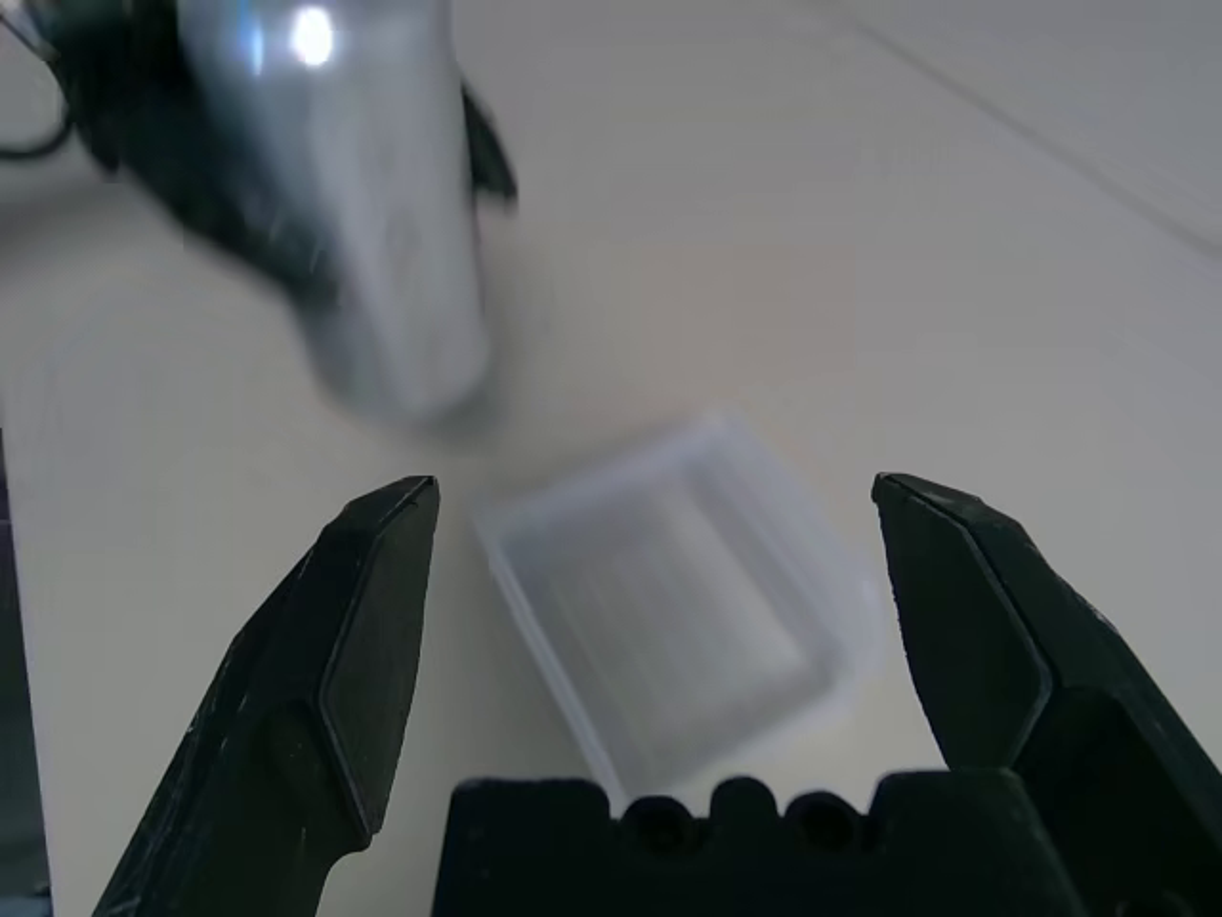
width across the box near <671, 612> (cm) = 12.2
lens-to-box near <671, 612> distance (cm) = 27.2
measured distance the bottle near <373, 213> to the box near <671, 612> (cm) = 16.6
